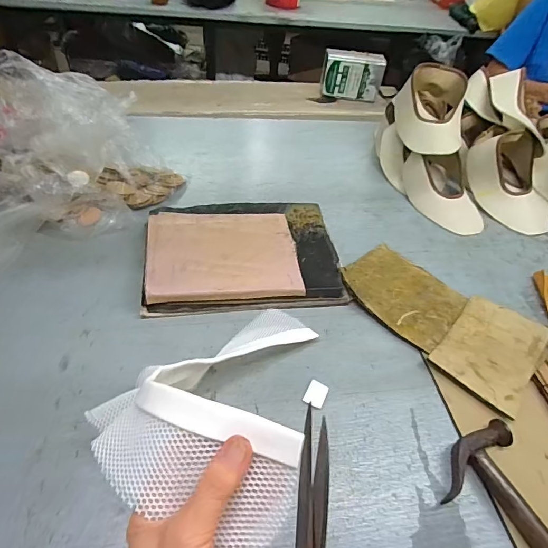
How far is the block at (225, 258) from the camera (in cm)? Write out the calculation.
Opposite edges: (145, 259), (297, 252)
Physical size ~ 23.2 cm
Size in pixels = sqrt((297 - 145)**2 + (259 - 252)**2) = 152 px
Focal length ~ 390 px
Distance from the camera = focal length * physical size / size in pixels = 390 * 23.2 / 152 = 59.5 cm
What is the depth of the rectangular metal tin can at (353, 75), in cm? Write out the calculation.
Opposite edges: (322, 70), (383, 78)
Physical size ~ 24.4 cm
Size in pixels = sqrt((383 - 322)**2 + (78 - 70)**2) = 62 px
Distance from the camera = focal length * physical size / size in pixels = 390 * 24.4 / 62 = 153.5 cm
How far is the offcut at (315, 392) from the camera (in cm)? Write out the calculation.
Opposite edges: (321, 383), (311, 406)
Physical size ~ 3.2 cm
Size in pixels = sqrt((321 - 311)**2 + (406 - 383)**2) = 25 px
Distance from the camera = focal length * physical size / size in pixels = 390 * 3.2 / 25 = 49.9 cm
